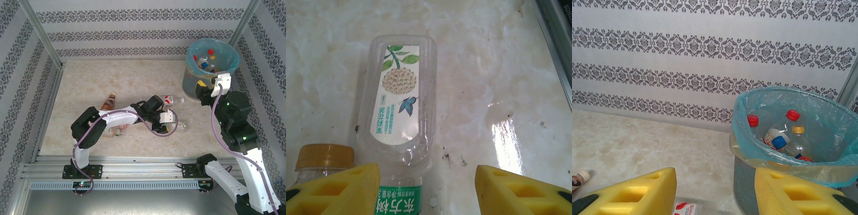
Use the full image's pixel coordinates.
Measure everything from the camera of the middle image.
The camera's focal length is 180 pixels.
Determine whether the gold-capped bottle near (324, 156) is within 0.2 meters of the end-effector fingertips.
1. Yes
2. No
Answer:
1
